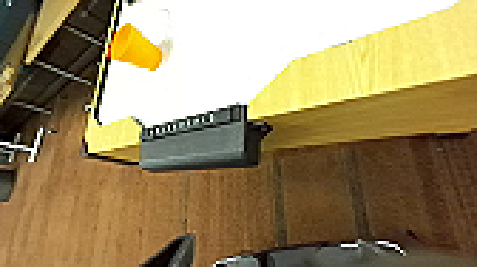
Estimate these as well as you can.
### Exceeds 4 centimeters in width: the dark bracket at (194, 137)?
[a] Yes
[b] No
[a]

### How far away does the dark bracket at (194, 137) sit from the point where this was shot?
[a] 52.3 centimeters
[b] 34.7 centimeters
[b]

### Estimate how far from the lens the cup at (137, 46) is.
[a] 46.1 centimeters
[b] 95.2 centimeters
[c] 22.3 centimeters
[a]

